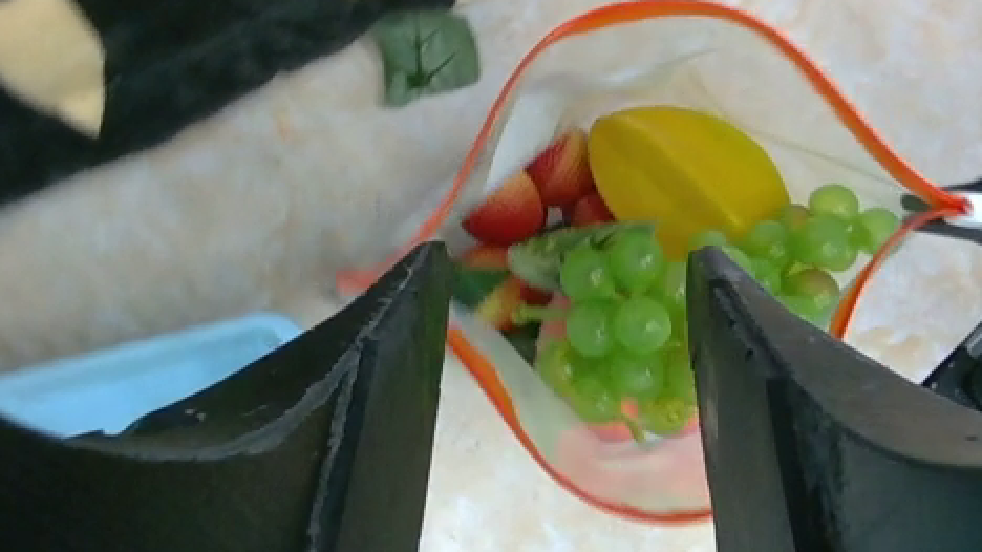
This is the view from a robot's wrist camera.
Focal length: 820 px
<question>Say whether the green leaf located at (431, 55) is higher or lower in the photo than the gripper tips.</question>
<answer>In the photo, the green leaf located at (431, 55) appears higher than the gripper tips.</answer>
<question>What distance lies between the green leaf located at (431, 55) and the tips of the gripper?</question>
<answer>0.345 m from the fingertips.</answer>
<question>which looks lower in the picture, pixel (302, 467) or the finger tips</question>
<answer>In the picture, pixel (302, 467) appears lower than the finger tips.</answer>
